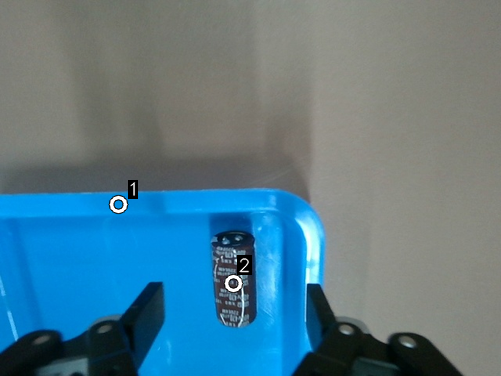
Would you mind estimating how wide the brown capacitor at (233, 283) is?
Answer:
1.1 in
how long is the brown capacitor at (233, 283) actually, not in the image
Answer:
2.6 in
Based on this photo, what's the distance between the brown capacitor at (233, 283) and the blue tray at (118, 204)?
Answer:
3.5 in
